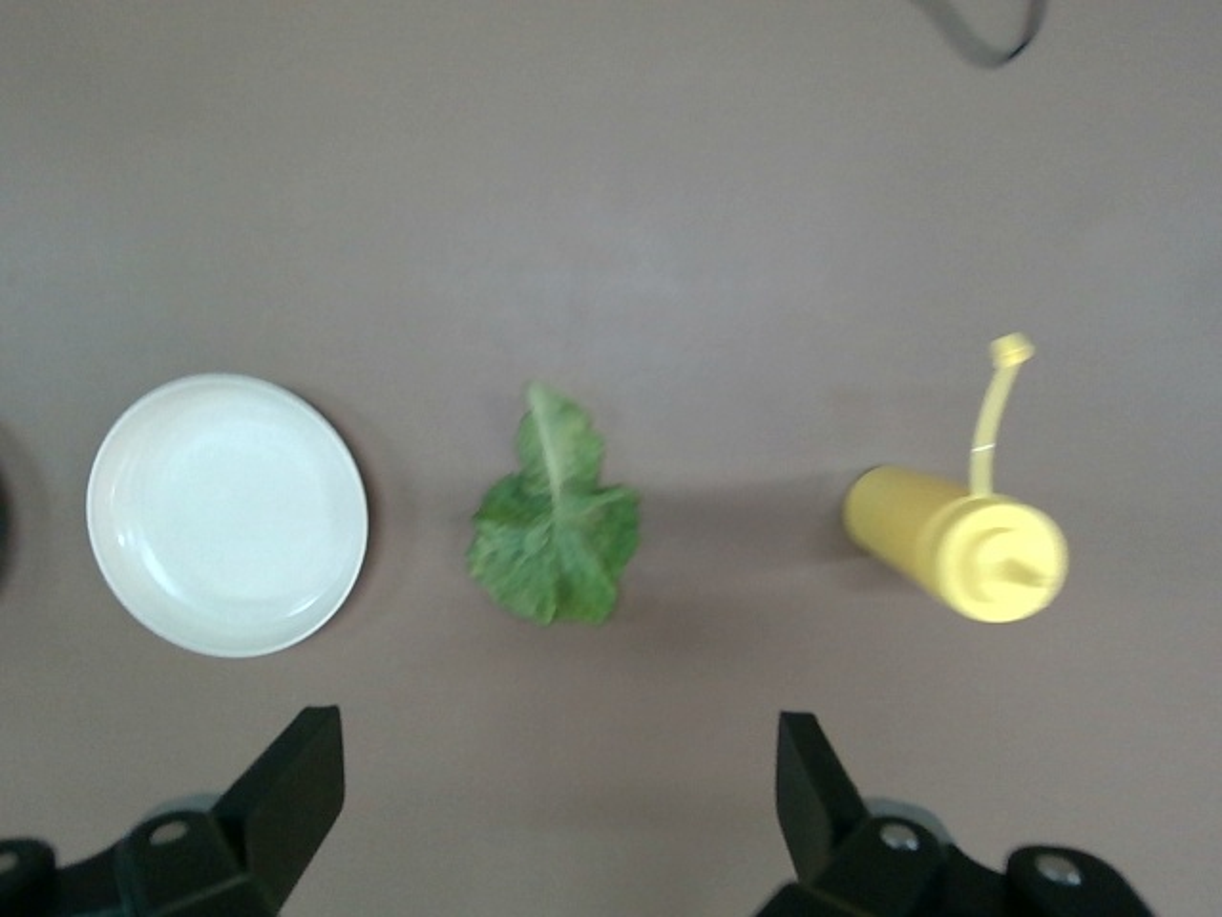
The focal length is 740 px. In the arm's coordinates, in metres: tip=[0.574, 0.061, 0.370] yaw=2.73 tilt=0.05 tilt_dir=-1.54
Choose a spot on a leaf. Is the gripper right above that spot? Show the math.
Leaf: pixel (554, 545)
Where the gripper would land: (606, 511)
Offset right in the image ≈ -0.036 m
Offset up in the image ≈ -0.023 m
Image right, in the arm's axes = (cos(yaw), sin(yaw)) = (cos(2.73), sin(2.73)) = (-0.916, 0.400)
Image up, in the arm's axes = (-sin(yaw), cos(yaw)) = (-0.400, -0.916)
Move = offset right × image right + offset up × image up = -0.036 × (-0.916, 0.400) + (-0.023) × (-0.400, -0.916) = (0.042, 0.007) m
Target = tip + move = (0.574, 0.061) + (0.042, 0.007) = (0.616, 0.068) m
Length of the move = √(0.042² + 0.007²) = 0.043 m
Lined up (within 0.02 m)? 0.043 ≥ 0.02, so no
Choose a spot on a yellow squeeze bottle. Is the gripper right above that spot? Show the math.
Yellow squeeze bottle: pixel (982, 549)
Where the gripper would land: (606, 511)
Offset right in the image ≈ 0.185 m
Offset up in the image ≈ 0.002 m
Image right, in the arm's axes = (cos(yaw), sin(yaw)) = (cos(2.73), sin(2.73)) = (-0.916, 0.400)
Image up, in the arm's axes = (-sin(yaw), cos(yaw)) = (-0.400, -0.916)
Move = offset right × image right + offset up × image up = 0.185 × (-0.916, 0.400) + 0.002 × (-0.400, -0.916) = (-0.170, 0.072) m
Target = tip + move = (0.574, 0.061) + (-0.170, 0.072) = (0.404, 0.133) m
Length of the move = √((-0.170)² + 0.072²) = 0.185 m
Lined up (within 0.02 m)? 0.185 ≥ 0.02, so no
